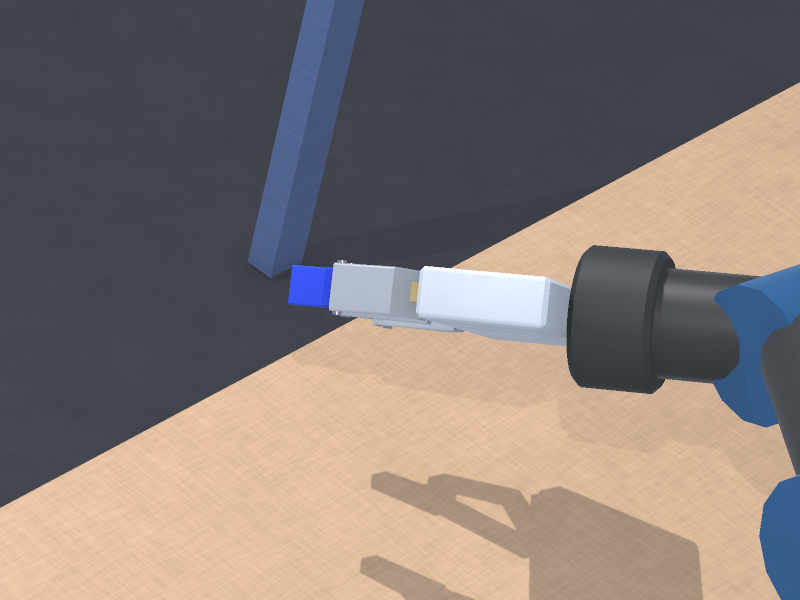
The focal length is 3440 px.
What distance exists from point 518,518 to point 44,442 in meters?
1.385

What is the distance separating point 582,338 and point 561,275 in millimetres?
288

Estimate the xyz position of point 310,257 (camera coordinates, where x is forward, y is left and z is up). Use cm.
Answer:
(337.2, 8.8, 4.2)

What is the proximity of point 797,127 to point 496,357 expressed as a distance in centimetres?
33.5

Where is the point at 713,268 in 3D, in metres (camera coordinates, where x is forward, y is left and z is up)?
(1.948, -0.178, 0.018)

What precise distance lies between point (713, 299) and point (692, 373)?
0.038 m

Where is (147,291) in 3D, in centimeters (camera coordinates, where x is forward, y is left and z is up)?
(327.6, 24.1, 0.8)

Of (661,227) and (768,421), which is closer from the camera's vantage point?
(768,421)

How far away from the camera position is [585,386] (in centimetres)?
165.2

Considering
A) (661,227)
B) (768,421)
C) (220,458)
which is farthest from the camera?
(661,227)

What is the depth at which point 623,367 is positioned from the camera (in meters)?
1.627

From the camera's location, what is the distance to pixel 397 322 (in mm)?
1711

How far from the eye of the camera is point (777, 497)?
140.1 cm

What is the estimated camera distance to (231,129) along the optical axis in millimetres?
3516

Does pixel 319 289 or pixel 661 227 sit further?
pixel 661 227

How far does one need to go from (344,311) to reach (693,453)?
26.1cm

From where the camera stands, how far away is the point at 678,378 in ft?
5.385

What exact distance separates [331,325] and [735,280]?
1.681 m

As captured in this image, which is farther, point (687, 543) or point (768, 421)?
point (687, 543)

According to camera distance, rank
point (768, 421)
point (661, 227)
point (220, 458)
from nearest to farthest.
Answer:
point (768, 421) → point (220, 458) → point (661, 227)

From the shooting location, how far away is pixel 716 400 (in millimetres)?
1852

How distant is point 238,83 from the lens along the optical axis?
3584mm

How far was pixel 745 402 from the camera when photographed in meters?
1.620
